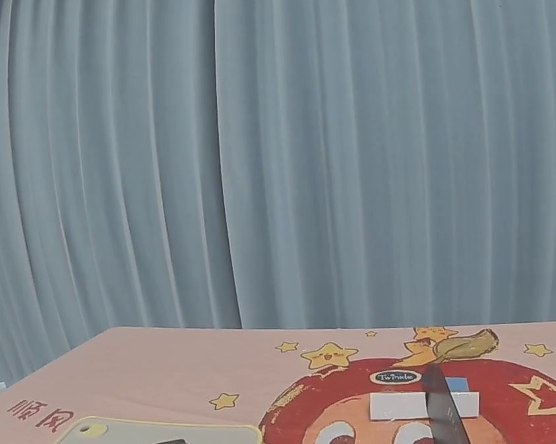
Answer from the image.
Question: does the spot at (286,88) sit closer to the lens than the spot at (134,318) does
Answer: yes

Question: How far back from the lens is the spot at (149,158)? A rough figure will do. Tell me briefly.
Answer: Close to 1243 mm.

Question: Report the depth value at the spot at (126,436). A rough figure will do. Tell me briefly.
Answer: I'd say 343 mm.

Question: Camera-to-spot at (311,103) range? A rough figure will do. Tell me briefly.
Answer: Around 1074 mm.

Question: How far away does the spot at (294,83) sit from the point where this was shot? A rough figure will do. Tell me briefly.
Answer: Roughly 1058 mm from the viewpoint.

